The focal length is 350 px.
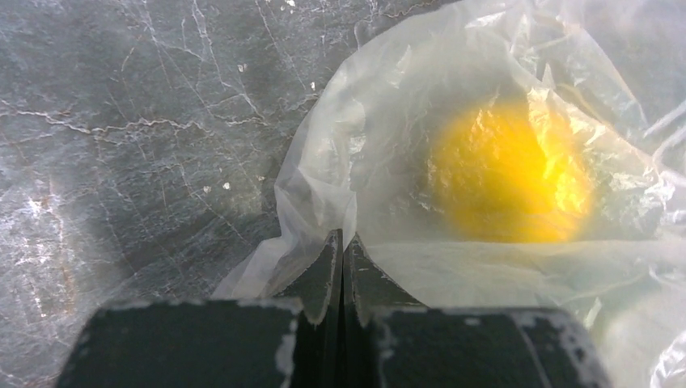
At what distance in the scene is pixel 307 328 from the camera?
40 mm

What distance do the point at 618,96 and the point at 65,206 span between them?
300mm

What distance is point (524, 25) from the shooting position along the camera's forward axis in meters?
0.20

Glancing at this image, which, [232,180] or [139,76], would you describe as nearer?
[139,76]

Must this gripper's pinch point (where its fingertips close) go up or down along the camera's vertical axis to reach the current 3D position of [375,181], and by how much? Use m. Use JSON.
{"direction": "up", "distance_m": 0.025}

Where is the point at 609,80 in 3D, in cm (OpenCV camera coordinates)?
(17.0, -7.5, 22.6)

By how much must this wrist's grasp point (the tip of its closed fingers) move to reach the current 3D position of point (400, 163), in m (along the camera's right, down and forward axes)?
(0.027, -0.034, 0.020)

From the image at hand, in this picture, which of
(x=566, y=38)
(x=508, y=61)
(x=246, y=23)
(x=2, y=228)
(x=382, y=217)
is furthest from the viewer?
(x=566, y=38)

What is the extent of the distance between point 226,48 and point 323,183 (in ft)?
0.21

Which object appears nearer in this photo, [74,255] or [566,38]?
[74,255]

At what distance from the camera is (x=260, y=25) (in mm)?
134

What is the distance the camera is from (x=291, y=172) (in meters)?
0.15

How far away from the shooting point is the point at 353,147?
15.8cm

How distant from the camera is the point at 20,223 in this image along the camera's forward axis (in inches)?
3.98

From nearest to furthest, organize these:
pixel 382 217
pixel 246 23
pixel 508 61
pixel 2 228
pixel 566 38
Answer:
1. pixel 2 228
2. pixel 246 23
3. pixel 382 217
4. pixel 508 61
5. pixel 566 38

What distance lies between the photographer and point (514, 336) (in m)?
0.03

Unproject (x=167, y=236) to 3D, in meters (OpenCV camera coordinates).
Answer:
(-0.064, 0.014, 0.123)

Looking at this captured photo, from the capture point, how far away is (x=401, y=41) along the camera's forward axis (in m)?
0.17

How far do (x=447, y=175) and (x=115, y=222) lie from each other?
14.3cm

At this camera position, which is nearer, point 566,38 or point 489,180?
point 489,180

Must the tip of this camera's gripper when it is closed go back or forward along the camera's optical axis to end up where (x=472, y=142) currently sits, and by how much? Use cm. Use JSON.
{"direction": "forward", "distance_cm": 3.2}

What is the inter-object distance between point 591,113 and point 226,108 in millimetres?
220

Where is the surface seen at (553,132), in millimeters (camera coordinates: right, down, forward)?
(118, -37, 201)

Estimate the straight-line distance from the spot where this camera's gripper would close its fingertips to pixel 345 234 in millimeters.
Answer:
4

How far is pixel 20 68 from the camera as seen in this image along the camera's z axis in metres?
0.10

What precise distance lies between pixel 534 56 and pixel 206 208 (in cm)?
19.6

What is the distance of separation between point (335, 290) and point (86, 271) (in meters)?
0.08
